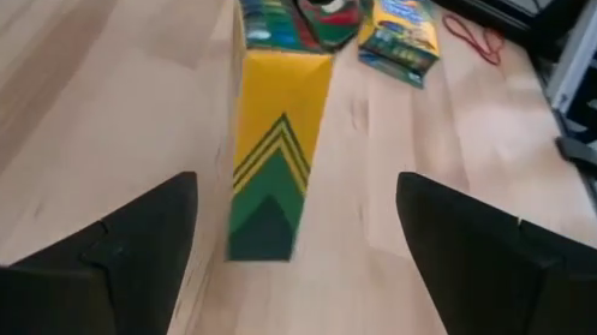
Prompt: my fingertips and the box at <396, 35>, less than 150 mm apart? (Y/N)
Response: N.

